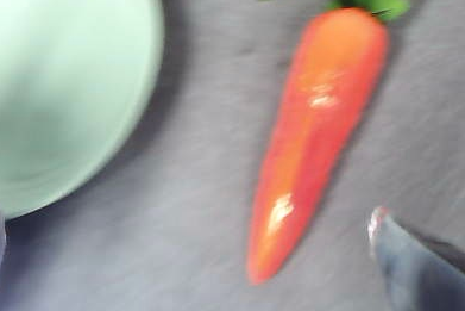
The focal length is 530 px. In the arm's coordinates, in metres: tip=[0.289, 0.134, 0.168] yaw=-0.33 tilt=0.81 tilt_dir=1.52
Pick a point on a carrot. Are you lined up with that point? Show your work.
Carrot: pixel (320, 138)
Spot straight below the gripper: (271, 286)
Error right in the image ≈ 0.030 m
Error up in the image ≈ 0.065 m
Image right, in the arm's axes = (cos(yaw), sin(yaw)) = (cos(-0.33), sin(-0.33)) = (0.946, -0.324)
Image up, in the arm's axes = (-sin(yaw), cos(yaw)) = (0.324, 0.946)
Move = error right * image right + error up * image up = 0.030 * (0.946, -0.324) + 0.065 * (0.324, 0.946) = (0.049, 0.052) m
Goal = tip + move = (0.289, 0.134) + (0.049, 0.052) = (0.338, 0.186) m
Distance to move = sqrt(0.049^2 + 0.052^2) = 0.071 m
Lined up (within 0.02 m)? 0.071 >= 0.02, so no
